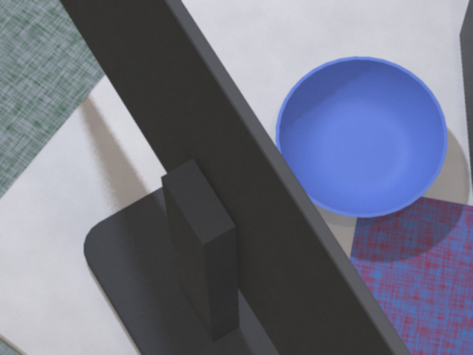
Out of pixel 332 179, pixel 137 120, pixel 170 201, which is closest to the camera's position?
pixel 170 201

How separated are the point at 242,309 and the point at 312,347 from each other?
0.280 m

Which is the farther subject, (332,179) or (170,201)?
(332,179)

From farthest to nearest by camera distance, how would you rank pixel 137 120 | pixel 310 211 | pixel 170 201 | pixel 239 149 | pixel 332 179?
pixel 332 179 → pixel 137 120 → pixel 170 201 → pixel 239 149 → pixel 310 211

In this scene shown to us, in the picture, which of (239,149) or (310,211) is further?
(239,149)

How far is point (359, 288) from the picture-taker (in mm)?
845

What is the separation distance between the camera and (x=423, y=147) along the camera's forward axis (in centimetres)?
137.4

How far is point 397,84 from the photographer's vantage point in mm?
1385

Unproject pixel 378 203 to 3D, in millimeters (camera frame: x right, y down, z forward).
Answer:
(117, 22, 1358)

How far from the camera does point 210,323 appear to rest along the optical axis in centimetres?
127.4

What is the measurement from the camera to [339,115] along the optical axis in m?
1.397

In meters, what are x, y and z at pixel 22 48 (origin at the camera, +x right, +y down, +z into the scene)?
(-0.280, -0.169, 2.146)

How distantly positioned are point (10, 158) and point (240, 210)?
1.101m

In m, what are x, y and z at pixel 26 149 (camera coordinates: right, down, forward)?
(-0.269, -0.036, 2.100)

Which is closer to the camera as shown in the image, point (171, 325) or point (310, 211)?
point (310, 211)

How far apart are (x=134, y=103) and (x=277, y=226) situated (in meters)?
0.305

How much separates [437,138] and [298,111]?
118mm

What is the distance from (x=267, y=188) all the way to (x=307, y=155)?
0.470m

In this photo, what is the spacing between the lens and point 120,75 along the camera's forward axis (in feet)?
3.977

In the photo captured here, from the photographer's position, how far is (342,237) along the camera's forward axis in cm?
136.8

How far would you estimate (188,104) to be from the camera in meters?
1.006

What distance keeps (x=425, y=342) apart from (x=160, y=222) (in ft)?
0.784

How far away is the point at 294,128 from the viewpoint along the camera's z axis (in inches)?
54.25
